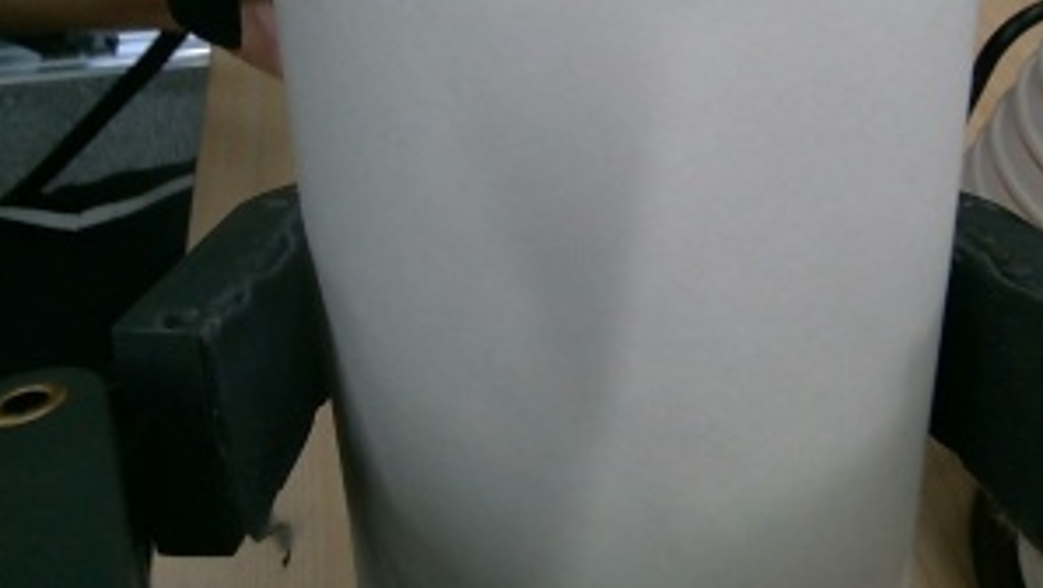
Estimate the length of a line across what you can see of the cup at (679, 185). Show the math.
Actual span ~ 6.1 cm
Opposite edges: (302, 185), (957, 185)
Span in pixels = 957 - 302 = 655 px
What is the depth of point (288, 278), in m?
0.077
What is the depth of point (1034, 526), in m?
0.073
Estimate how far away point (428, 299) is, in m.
0.066
